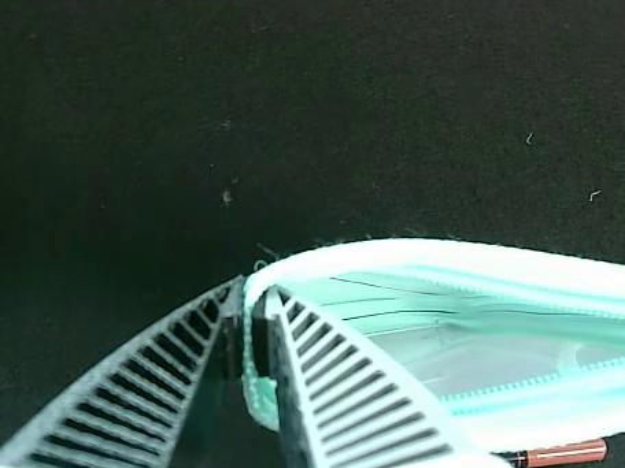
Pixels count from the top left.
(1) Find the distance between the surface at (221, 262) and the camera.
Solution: about 0.291 meters
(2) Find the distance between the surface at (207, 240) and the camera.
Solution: about 0.292 meters
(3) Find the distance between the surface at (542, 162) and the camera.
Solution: about 0.313 meters
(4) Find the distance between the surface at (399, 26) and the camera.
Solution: about 0.316 meters
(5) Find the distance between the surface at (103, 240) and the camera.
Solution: about 0.288 meters
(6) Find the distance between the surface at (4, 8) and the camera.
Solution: about 0.298 meters
